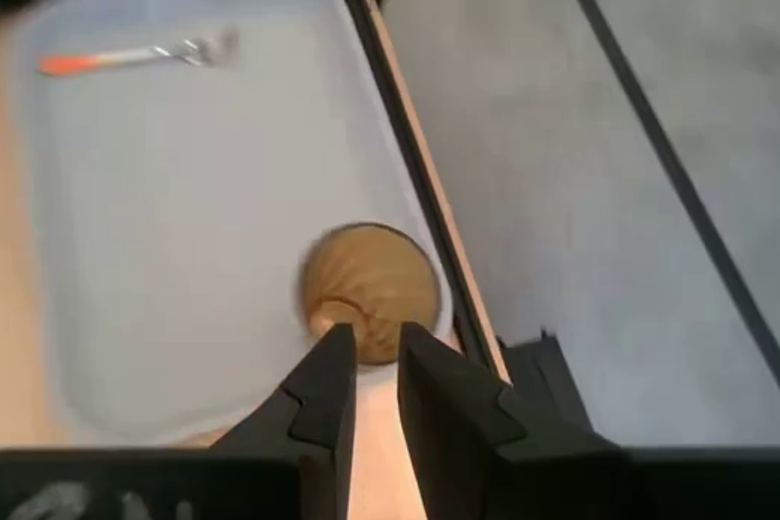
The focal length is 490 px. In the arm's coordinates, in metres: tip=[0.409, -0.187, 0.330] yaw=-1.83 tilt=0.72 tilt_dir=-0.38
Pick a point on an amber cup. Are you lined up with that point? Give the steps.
Amber cup: at (366, 277)
Where the gripper would land if lowered vertically: (292, 424)
Offset right in the image ≈ 0.040 m
Offset up in the image ≈ 0.088 m
Image right, in the arm's axes = (cos(yaw), sin(yaw)) = (cos(-1.83), sin(-1.83)) = (-0.256, -0.967)
Image up, in the arm's axes = (-sin(yaw), cos(yaw)) = (0.967, -0.256)
Move = offset right · image right + offset up · image up = 0.040 · (-0.256, -0.967) + 0.088 · (0.967, -0.256) = (0.075, -0.061) m
Target = tip + move = (0.409, -0.187) + (0.075, -0.061) = (0.484, -0.248) m
Distance to move = √(0.075² + (-0.061)²) = 0.097 m
Lined up (within 0.02 m)? 0.097 ≥ 0.02, so no
